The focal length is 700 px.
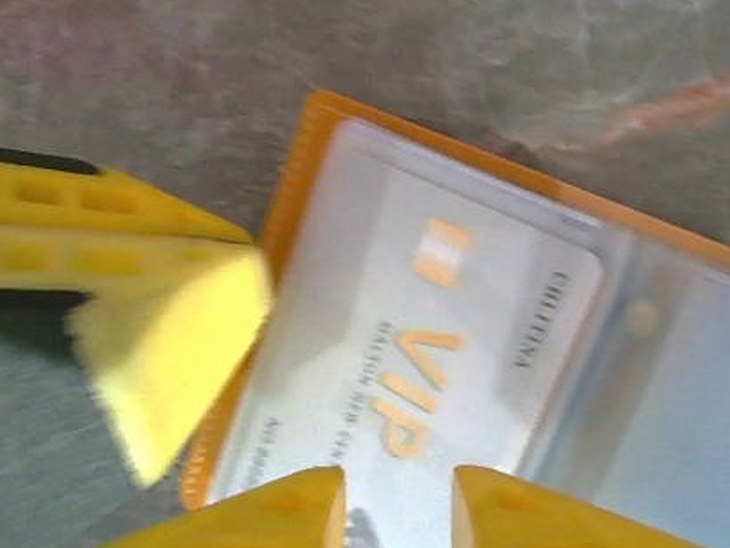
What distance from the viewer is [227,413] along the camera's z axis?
16.7 centimetres

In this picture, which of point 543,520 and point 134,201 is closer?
point 543,520

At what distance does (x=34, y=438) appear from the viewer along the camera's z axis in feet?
0.337

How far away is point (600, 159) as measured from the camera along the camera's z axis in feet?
0.390

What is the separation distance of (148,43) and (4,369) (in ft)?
0.396

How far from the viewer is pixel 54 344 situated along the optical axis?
0.319 ft

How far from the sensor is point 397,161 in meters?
0.133

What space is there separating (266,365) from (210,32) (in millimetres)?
86

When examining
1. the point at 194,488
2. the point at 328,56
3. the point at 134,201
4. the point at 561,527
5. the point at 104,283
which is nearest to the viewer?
the point at 561,527

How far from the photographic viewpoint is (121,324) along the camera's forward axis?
0.101 metres

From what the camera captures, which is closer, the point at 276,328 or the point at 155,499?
the point at 276,328

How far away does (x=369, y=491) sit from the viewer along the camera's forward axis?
5.39 inches

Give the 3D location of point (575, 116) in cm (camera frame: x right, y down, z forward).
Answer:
(3.8, -2.8, 12.1)

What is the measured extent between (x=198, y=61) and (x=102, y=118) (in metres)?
0.042

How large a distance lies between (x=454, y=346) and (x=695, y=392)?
41 millimetres

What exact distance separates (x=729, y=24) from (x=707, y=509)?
0.076 meters

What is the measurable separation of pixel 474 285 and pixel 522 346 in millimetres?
14

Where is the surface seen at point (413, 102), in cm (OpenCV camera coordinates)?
(1.0, -3.5, 14.1)

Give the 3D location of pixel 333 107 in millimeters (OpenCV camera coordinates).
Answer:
(-7, -37, 152)

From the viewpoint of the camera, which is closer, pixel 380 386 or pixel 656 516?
pixel 656 516

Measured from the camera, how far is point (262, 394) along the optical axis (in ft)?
0.501

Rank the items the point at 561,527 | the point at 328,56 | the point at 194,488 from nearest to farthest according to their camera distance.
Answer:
the point at 561,527 < the point at 328,56 < the point at 194,488

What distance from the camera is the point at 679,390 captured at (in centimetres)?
10.7
